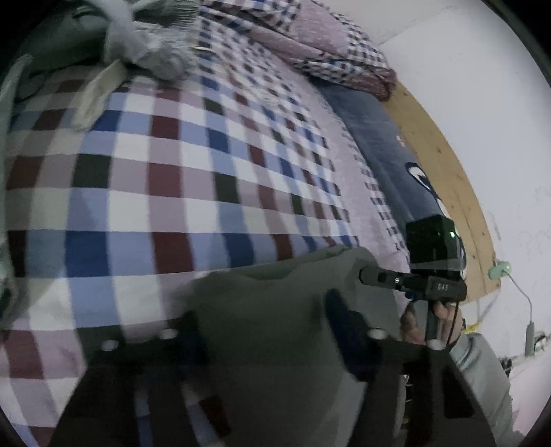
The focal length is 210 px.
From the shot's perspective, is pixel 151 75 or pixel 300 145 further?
pixel 300 145

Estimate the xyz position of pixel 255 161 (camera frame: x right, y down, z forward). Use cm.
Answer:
(-1.6, -7.6, 20.0)

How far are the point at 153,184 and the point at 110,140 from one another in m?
0.046

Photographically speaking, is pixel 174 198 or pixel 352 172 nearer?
pixel 174 198

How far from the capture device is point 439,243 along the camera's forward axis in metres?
0.204

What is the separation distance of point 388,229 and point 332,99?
22.52 inches

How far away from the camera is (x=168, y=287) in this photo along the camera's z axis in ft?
0.329

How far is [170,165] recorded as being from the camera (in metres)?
0.127

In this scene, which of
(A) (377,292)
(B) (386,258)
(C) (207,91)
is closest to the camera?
(C) (207,91)

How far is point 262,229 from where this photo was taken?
6.84 inches

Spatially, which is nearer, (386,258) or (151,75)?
(151,75)

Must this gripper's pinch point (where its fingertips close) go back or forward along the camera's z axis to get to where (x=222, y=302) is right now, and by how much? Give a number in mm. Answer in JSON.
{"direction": "back", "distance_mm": 25}

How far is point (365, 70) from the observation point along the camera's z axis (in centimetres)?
58.3

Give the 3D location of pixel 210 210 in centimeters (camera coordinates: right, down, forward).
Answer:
(-4.2, -1.8, 14.0)

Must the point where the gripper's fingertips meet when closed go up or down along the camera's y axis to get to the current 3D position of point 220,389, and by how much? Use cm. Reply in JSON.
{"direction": "down", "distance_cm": 4.1}

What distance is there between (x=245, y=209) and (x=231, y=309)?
8.6 cm

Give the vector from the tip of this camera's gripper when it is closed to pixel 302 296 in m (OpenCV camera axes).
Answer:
(0.020, 0.004, 0.006)

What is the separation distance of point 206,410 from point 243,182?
16.9 cm

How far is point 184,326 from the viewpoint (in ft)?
0.272

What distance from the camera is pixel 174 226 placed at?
4.56 inches

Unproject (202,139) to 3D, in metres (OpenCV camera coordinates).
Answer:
(-0.057, -0.082, 0.156)

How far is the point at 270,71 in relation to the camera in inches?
14.52

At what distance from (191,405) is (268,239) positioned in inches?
5.28

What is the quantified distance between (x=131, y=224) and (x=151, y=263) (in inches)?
0.96

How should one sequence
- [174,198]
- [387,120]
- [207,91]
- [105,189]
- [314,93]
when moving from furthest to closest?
1. [387,120]
2. [314,93]
3. [207,91]
4. [174,198]
5. [105,189]

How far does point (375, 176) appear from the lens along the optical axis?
618 millimetres

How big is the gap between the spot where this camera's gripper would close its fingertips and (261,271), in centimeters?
2.1
